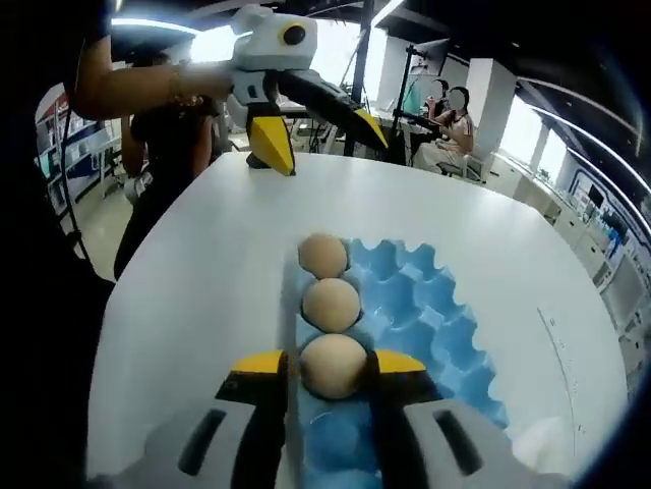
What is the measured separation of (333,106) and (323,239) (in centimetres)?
12.8

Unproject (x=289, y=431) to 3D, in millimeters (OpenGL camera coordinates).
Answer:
(-26, -121, -103)

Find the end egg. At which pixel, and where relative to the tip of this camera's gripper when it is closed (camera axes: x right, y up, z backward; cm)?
[321,254], offset (-1.7, 5.2, -4.4)

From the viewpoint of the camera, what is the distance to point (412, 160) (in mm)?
1874

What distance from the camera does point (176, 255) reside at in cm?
20.4

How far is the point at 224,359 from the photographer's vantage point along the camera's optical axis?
13.6 centimetres

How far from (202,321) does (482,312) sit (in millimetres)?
289

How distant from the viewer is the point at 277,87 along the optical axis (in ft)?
0.554

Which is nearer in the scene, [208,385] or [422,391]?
[422,391]

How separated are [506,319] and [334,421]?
234mm

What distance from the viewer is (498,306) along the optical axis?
20.0 cm

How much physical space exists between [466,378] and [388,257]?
133 millimetres

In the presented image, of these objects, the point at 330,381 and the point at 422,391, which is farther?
the point at 330,381

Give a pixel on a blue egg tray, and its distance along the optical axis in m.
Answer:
(418, 306), 0.153 m

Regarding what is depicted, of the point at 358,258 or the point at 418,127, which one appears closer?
the point at 358,258

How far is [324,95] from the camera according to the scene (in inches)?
6.52

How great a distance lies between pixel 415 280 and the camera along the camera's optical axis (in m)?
0.168

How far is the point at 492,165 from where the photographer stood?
235.3cm

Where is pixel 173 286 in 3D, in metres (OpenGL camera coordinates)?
(-0.157, -0.037, -0.174)
